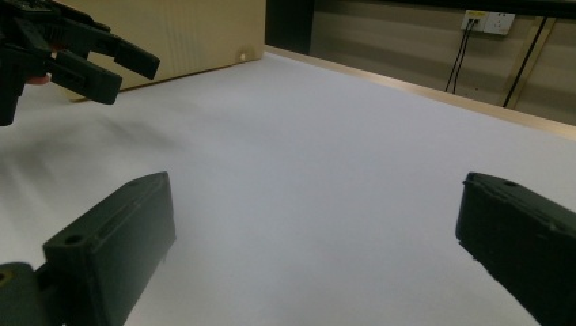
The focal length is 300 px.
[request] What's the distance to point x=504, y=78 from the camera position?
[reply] 119.6cm
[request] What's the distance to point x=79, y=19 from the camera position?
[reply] 28.2cm
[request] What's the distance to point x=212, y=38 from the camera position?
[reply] 46.9cm
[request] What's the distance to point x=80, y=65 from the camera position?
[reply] 19.6cm
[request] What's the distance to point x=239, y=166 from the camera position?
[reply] 27.0cm
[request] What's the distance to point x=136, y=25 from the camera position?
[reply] 38.4cm
